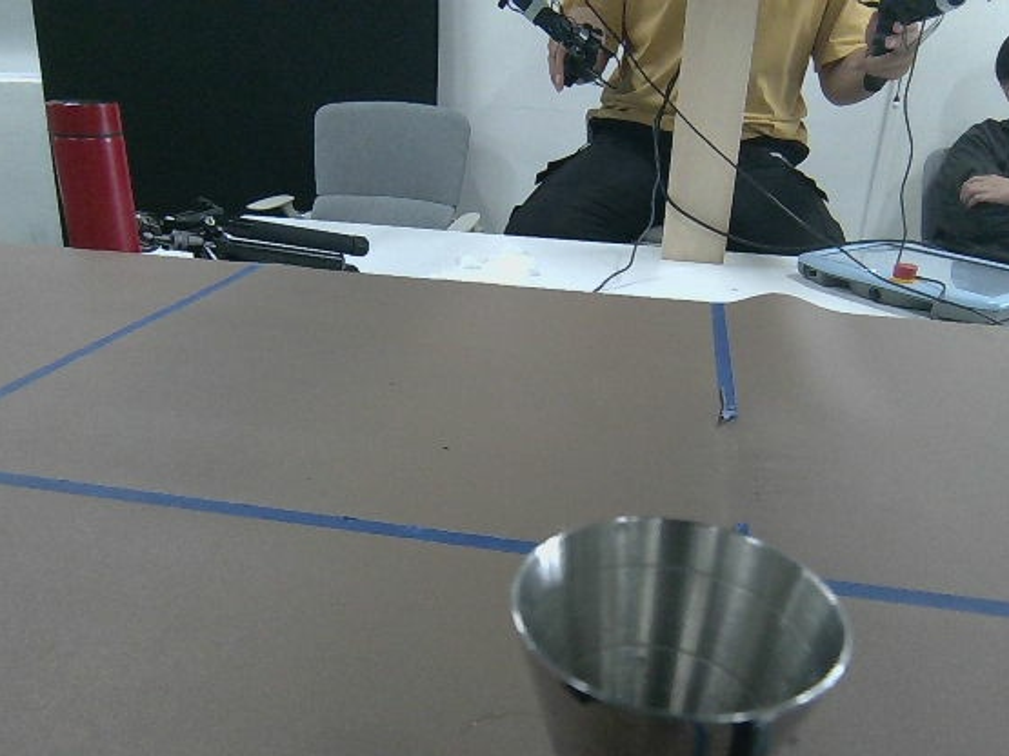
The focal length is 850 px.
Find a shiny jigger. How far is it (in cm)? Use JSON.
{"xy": [684, 644], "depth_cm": 14.4}
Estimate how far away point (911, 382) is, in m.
0.543
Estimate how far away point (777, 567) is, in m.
0.134
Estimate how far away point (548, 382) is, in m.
0.522
